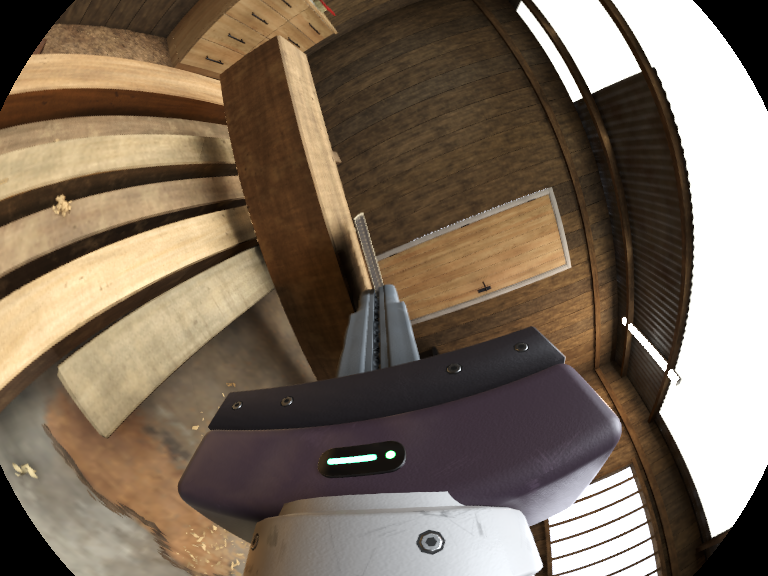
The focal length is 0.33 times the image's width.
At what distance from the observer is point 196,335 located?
0.433ft

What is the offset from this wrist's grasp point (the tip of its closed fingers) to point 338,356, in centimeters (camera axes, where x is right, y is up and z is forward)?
(-4.1, -5.4, 4.6)

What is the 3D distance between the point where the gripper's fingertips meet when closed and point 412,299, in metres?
2.639

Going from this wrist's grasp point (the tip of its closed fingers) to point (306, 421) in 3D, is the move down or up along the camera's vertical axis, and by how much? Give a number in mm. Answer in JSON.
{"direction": "down", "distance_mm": 25}

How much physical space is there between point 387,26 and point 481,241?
2.505m

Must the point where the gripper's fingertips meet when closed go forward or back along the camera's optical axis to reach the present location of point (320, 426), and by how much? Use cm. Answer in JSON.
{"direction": "back", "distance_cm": 12.8}

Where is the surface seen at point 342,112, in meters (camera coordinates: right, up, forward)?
(-0.415, 1.755, 2.107)

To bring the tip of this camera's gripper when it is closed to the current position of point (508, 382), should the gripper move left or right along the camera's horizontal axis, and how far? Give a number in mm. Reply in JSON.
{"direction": "right", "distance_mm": 33}

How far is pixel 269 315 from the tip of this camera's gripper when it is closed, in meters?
0.185

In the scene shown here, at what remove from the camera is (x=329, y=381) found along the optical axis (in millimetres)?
74

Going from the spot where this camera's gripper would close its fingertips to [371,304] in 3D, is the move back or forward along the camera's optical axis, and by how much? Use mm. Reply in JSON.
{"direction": "back", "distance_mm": 31}

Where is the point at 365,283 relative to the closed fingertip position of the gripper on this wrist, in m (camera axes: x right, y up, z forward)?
(-0.015, 0.015, 0.054)

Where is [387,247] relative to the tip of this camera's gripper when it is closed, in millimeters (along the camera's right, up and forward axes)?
(38, 429, 2425)

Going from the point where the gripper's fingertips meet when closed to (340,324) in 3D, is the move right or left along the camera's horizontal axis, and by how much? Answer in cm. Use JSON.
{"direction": "left", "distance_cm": 3.5}

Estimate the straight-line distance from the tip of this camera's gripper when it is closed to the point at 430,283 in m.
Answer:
2.548

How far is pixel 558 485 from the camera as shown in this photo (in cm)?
3.1

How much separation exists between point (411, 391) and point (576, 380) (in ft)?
0.137

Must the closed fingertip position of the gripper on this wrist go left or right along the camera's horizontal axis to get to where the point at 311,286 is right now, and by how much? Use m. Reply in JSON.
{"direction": "left", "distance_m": 0.058}

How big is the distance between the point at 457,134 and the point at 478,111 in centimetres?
32.6

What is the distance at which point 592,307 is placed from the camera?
2358mm
